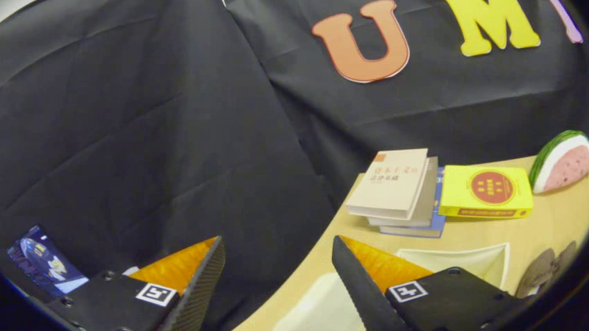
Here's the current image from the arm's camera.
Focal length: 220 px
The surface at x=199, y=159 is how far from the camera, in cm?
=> 75.2cm
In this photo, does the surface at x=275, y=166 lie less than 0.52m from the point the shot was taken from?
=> no
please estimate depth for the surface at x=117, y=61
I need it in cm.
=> 50.1cm
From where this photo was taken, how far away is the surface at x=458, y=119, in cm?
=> 61.9cm
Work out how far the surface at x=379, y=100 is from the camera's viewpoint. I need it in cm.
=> 75.3cm
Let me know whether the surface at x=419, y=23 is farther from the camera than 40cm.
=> yes
